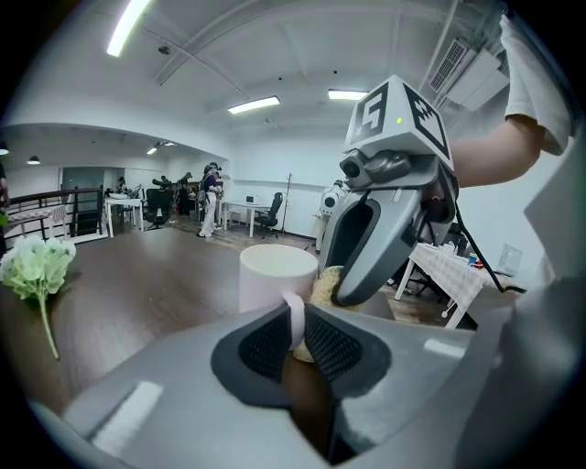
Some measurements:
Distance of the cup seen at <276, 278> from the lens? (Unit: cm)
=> Somewhere near 11.5 centimetres.
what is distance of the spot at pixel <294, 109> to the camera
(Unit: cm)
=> Its depth is about 262.0 centimetres.
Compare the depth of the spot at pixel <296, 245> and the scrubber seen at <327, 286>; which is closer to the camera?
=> The scrubber seen at <327, 286> is closer to the camera.
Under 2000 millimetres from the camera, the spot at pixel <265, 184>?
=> no
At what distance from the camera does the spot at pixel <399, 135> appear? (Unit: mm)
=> Approximately 63 millimetres.
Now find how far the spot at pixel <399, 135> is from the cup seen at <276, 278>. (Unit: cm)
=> approx 14.0 centimetres
